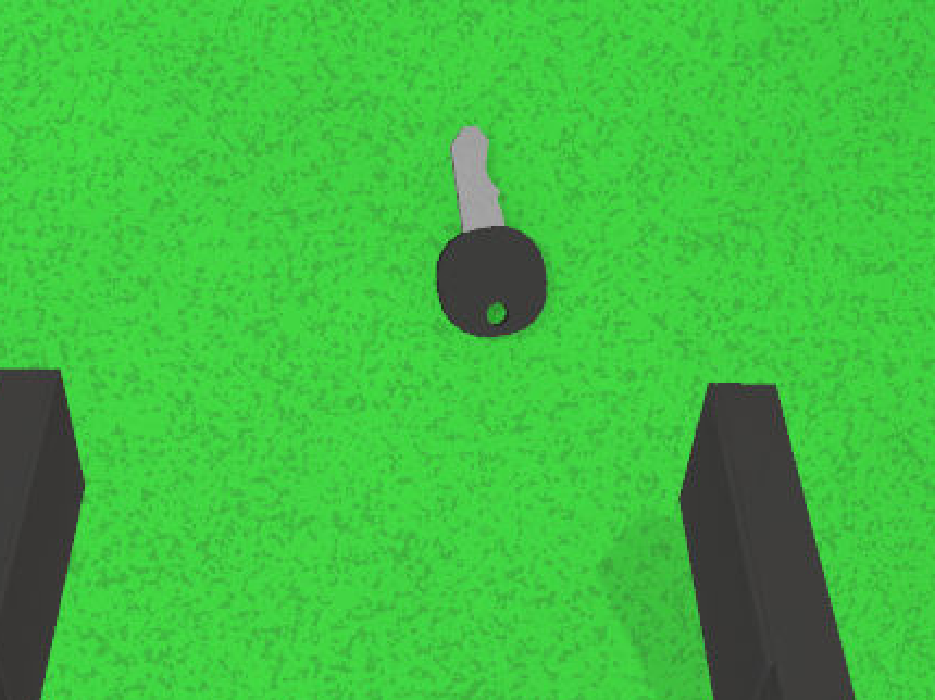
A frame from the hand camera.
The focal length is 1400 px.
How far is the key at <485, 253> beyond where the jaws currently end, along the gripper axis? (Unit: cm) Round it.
~10 centimeters.
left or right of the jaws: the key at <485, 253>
Right.
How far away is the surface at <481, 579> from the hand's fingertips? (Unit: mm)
~135 millimeters.
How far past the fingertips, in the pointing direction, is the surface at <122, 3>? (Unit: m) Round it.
~0.12 meters.
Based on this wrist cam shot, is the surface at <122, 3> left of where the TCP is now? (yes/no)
Yes.
